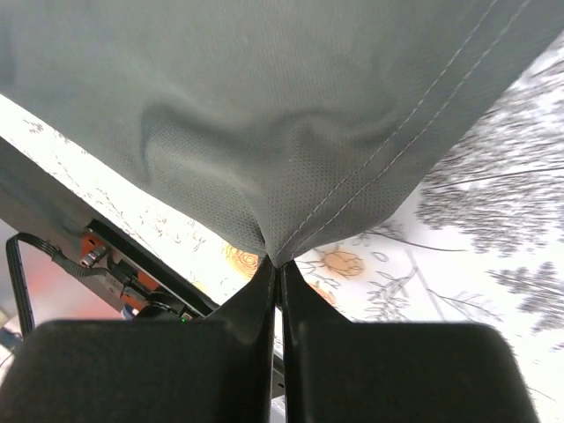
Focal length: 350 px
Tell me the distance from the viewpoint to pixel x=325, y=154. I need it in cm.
13.4 cm
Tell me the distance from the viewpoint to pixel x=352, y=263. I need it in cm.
16.9 cm
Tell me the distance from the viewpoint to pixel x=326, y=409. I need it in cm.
2.9 cm
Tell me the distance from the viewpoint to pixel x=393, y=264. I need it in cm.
15.9 cm
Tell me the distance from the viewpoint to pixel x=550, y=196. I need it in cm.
11.3 cm
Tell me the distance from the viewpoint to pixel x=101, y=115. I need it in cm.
17.8 cm
